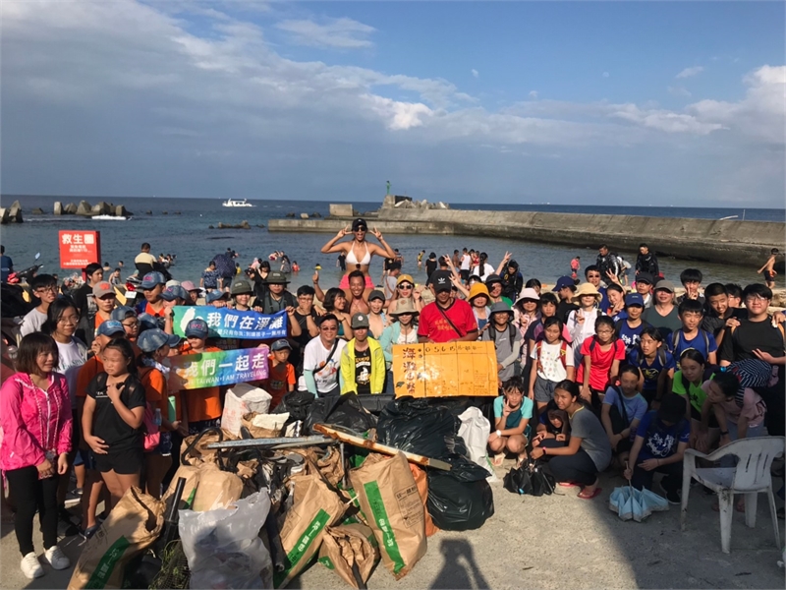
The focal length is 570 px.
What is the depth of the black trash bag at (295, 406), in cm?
512.9
